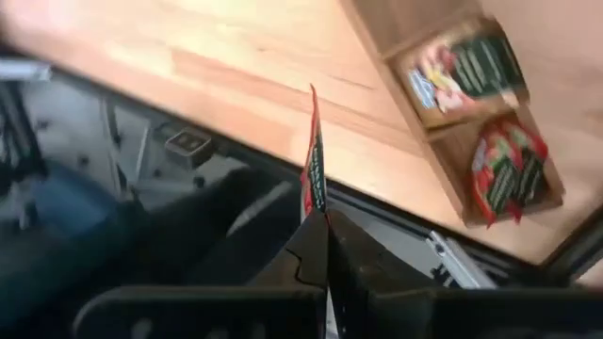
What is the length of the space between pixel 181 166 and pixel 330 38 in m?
0.24

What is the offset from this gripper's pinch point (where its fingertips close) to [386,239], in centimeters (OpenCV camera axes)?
(9.9, 7.0, 27.5)

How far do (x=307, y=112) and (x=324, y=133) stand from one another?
1.19 inches

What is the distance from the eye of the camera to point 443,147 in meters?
0.27

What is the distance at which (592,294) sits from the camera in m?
0.03

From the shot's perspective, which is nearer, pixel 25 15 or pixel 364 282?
pixel 364 282

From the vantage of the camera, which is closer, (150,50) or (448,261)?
(448,261)

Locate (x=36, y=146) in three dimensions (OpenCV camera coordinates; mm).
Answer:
(-557, -48, 637)

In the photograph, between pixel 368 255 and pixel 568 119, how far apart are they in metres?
0.28

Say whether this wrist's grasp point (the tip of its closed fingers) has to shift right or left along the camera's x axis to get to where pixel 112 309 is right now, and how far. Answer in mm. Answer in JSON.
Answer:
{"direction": "left", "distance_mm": 32}

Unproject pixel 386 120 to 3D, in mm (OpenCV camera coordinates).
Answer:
(88, -50, 310)

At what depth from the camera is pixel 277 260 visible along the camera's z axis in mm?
65

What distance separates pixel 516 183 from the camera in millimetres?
215

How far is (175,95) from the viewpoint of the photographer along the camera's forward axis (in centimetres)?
41.4

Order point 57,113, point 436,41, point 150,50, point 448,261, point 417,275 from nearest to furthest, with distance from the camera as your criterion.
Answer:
point 417,275 → point 436,41 → point 448,261 → point 150,50 → point 57,113

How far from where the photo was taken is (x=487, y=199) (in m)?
0.24

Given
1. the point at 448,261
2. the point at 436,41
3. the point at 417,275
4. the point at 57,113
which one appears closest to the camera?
the point at 417,275

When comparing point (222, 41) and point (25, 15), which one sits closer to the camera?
point (222, 41)

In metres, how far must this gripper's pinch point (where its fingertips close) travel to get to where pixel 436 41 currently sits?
0.17

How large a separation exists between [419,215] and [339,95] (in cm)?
16.3

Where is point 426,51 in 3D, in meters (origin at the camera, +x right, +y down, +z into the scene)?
(0.091, -0.085, 0.218)

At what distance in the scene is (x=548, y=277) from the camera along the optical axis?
0.992ft

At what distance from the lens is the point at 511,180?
8.56 inches

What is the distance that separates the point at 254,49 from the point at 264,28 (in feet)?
0.08

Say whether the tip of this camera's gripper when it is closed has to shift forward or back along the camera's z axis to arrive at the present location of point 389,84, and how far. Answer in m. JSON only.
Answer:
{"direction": "forward", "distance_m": 0.138}

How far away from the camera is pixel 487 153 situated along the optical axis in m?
0.24

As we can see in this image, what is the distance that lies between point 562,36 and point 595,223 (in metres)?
0.16
